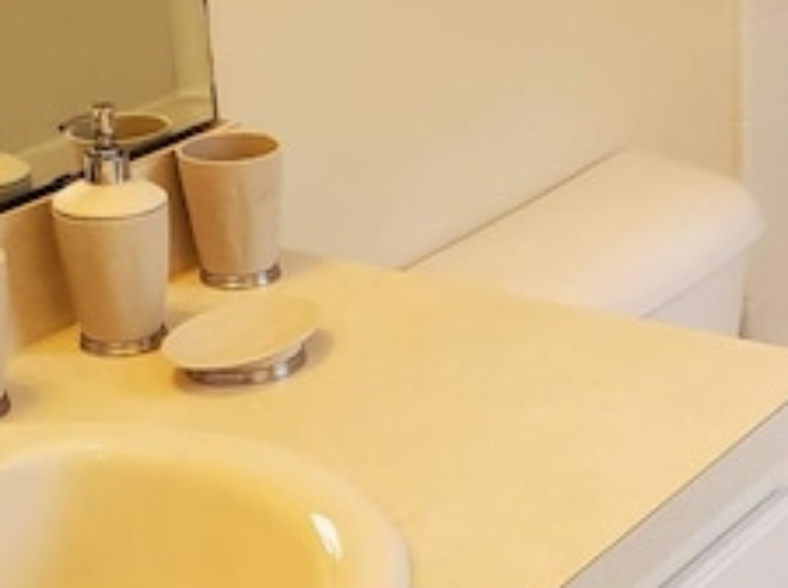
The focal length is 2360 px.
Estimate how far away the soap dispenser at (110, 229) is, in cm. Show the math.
Endpoints: (107, 104), (115, 356)
True size: about 17.9 cm
Size in pixels = sqrt((115 - 107)^2 + (356 - 104)^2) = 252 px
Depth = focal length * true size / size in pixels = 2360 * 17.9 / 252 = 167.6 cm
